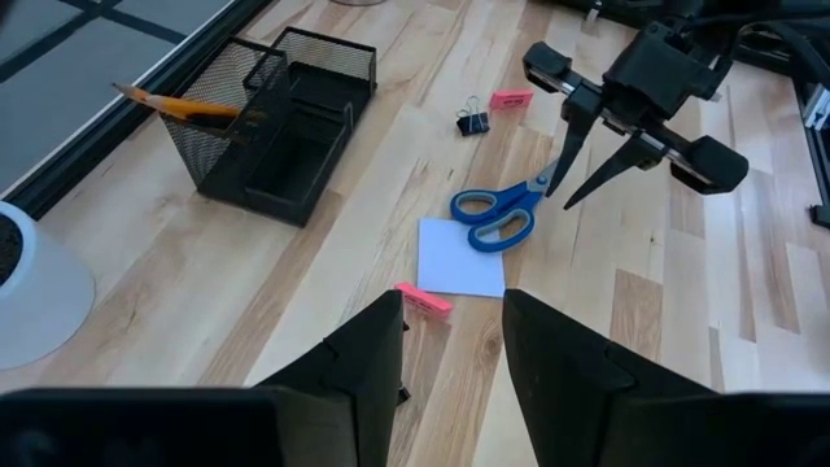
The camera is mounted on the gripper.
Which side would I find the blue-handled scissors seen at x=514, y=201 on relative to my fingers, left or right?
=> right
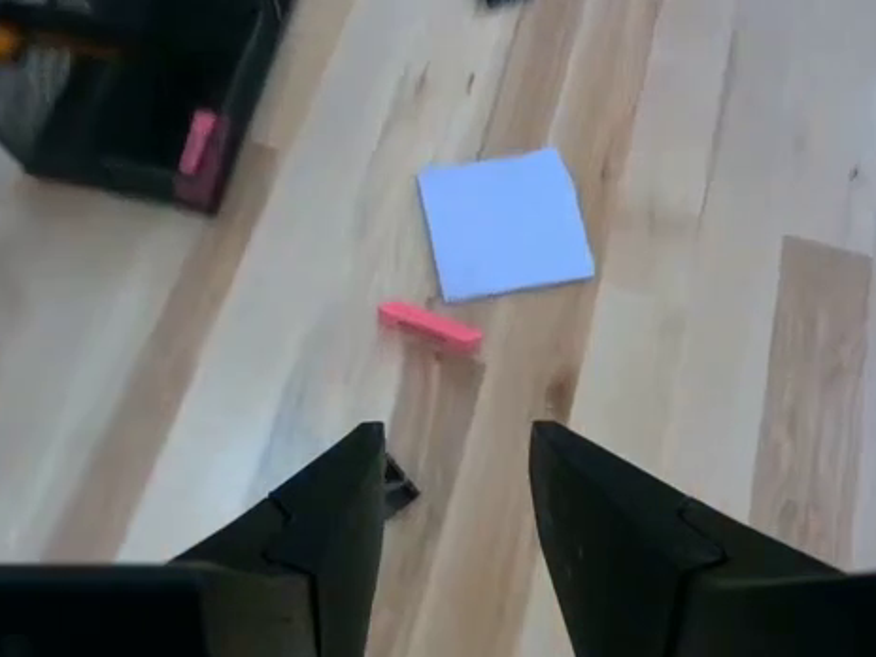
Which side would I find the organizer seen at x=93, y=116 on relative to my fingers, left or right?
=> left
